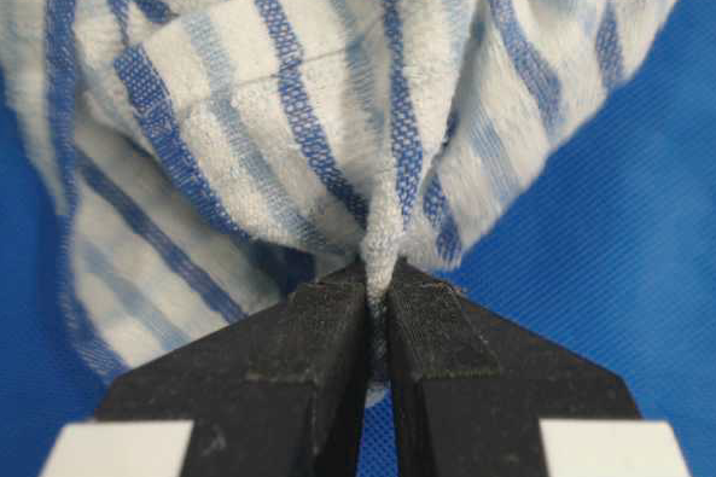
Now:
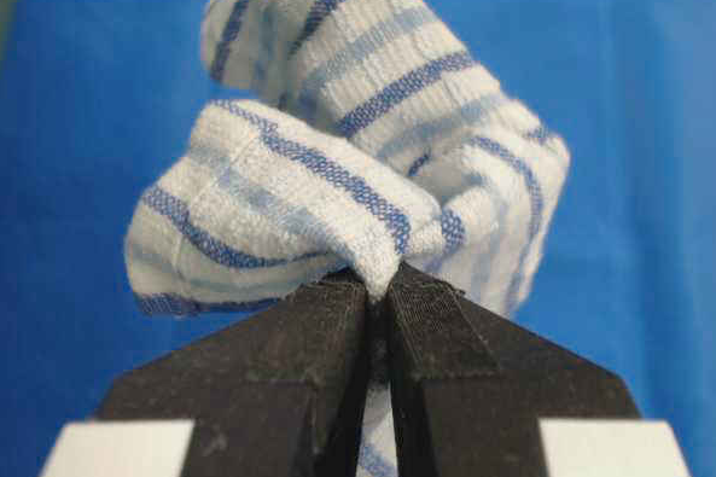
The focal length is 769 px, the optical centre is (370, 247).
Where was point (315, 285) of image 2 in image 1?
moved
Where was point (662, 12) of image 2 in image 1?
out of view
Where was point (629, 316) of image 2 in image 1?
out of view
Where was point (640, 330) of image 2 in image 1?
out of view
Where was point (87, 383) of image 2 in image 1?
out of view
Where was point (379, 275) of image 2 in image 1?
moved
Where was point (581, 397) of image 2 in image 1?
on the gripper
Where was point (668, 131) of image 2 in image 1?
out of view
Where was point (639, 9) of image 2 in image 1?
out of view
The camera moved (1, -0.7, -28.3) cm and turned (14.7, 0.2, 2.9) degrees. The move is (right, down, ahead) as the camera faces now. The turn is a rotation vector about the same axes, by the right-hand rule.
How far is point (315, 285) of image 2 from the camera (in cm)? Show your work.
Match in image 1: it moved, so can't triangulate
Depth by eye ≈ 14.0 cm
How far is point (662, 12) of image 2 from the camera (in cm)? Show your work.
Match in image 1: out of view, so can't triangulate
Depth by eye ≈ 51.3 cm
